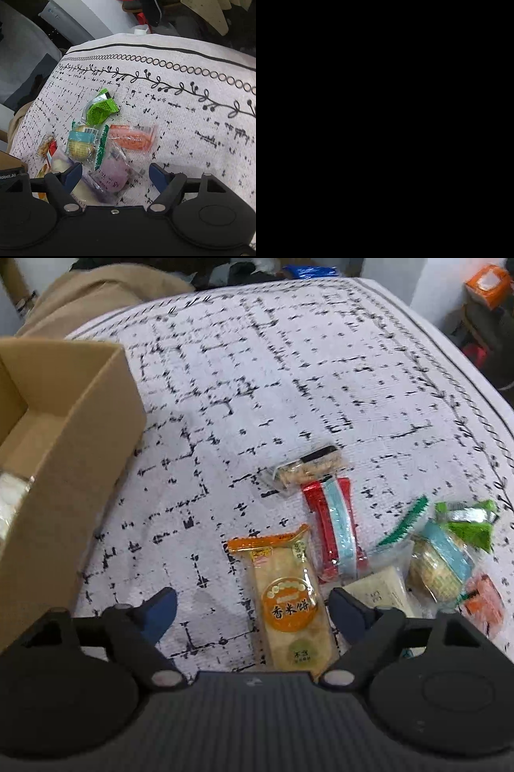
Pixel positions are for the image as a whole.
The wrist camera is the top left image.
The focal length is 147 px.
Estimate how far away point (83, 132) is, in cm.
19.4
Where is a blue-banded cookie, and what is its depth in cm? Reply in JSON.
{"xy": [81, 144], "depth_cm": 19.0}
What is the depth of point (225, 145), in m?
0.108
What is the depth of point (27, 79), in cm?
156.7
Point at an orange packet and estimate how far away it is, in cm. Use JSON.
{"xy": [132, 138], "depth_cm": 15.6}
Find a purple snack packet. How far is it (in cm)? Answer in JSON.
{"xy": [113, 175], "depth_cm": 15.1}
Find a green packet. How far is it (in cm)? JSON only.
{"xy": [101, 110], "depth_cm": 20.0}
